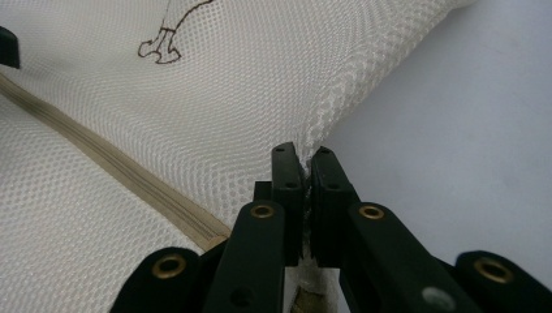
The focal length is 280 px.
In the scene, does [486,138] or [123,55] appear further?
[123,55]

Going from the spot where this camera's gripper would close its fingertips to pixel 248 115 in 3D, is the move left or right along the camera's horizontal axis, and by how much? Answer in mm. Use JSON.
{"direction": "left", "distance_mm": 26}

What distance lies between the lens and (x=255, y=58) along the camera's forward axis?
186 mm

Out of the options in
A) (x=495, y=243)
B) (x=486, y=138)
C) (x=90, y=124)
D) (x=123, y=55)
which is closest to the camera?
(x=495, y=243)

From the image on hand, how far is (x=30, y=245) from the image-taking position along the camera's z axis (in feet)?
0.45

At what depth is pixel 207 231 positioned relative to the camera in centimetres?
12.8

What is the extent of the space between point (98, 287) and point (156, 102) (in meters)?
0.12

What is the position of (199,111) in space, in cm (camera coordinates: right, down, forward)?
(-4.9, -2.9, 18.3)

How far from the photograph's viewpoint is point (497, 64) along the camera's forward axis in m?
0.18

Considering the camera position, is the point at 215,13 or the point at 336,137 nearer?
the point at 336,137

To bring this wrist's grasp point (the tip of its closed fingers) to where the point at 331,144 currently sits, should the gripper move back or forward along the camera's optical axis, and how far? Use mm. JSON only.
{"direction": "forward", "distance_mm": 53}

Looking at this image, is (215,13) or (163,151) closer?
(163,151)

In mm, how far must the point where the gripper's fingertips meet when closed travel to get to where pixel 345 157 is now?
58

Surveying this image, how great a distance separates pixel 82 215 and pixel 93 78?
0.370 ft

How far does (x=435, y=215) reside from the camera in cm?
14.1

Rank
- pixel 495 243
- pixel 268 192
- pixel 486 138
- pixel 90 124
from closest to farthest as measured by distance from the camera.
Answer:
1. pixel 268 192
2. pixel 495 243
3. pixel 486 138
4. pixel 90 124

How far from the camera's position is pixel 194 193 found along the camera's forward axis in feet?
0.47

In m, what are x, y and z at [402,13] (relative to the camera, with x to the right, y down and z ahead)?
(0.059, -0.066, 0.130)

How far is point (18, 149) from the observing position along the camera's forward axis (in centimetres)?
17.9

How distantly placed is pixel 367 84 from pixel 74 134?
7.22 inches

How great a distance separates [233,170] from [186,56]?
0.11 metres

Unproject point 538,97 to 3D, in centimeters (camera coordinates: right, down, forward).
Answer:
(15.8, -3.5, 16.9)

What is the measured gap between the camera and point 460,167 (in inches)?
5.99

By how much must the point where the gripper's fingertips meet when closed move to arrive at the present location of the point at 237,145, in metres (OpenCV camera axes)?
(-0.030, -0.013, 0.049)

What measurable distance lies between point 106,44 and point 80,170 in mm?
116

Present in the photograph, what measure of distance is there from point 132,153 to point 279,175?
0.12 meters

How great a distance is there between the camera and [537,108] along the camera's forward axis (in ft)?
0.54
